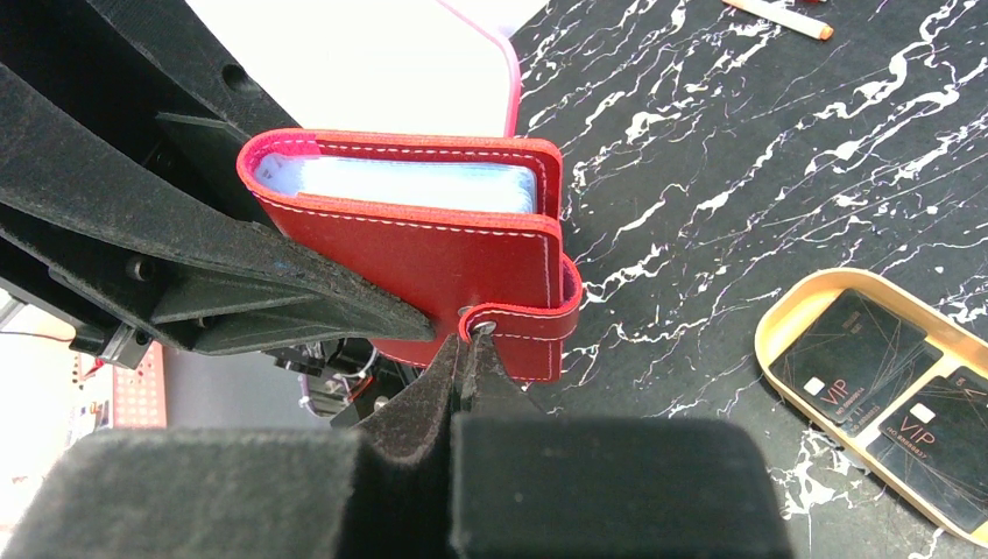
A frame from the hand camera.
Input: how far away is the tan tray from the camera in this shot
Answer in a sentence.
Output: The camera sees the tan tray at a depth of 385 millimetres.
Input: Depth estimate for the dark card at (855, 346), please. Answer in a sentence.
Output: The z-distance from the camera to the dark card at (855, 346) is 357 millimetres.
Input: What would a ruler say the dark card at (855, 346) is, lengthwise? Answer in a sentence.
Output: The estimate for the length of the dark card at (855, 346) is 85 millimetres.
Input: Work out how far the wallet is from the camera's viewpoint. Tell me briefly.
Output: The depth of the wallet is 120 millimetres.
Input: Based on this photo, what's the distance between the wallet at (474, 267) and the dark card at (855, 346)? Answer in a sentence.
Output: The segment joining the wallet at (474, 267) and the dark card at (855, 346) has a length of 357 millimetres.
